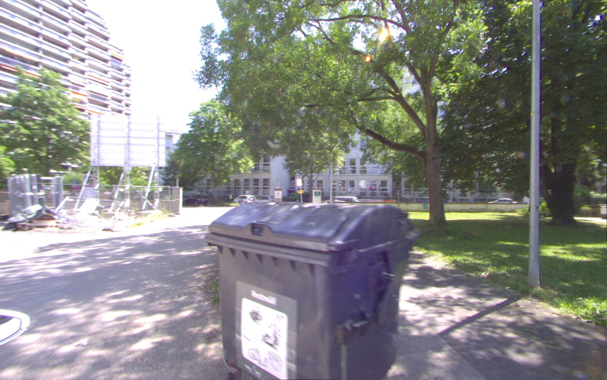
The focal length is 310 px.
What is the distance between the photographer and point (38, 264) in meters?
7.04

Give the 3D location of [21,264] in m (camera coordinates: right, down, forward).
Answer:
(-6.34, 1.49, 6.98)

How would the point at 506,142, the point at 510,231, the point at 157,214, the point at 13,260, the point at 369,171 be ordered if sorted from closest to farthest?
the point at 13,260
the point at 510,231
the point at 506,142
the point at 157,214
the point at 369,171

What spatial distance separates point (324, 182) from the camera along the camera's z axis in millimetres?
55106

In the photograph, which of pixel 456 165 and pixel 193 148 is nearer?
pixel 456 165

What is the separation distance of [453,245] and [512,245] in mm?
1628

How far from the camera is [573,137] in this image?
11.9 metres

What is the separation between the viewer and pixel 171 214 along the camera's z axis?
21.1m

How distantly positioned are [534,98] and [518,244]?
16.8 feet

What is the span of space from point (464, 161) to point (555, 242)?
5.96 m

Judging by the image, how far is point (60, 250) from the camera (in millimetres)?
9005

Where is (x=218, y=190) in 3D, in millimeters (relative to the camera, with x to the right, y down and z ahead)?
(-14326, -887, 52398)

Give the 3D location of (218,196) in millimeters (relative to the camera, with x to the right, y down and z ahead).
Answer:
(-14348, 107, 52395)

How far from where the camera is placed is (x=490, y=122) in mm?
14638

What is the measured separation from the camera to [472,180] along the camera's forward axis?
14794 millimetres

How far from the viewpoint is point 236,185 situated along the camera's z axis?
51.9 m

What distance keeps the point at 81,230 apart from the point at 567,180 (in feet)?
69.4

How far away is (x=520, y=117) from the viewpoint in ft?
44.7

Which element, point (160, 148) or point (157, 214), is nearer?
point (157, 214)

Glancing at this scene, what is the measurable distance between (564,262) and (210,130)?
39.3 metres

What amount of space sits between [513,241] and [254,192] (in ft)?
151

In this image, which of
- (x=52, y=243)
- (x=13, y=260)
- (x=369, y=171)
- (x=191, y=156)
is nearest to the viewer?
(x=13, y=260)

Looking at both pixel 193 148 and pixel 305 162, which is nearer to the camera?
pixel 305 162
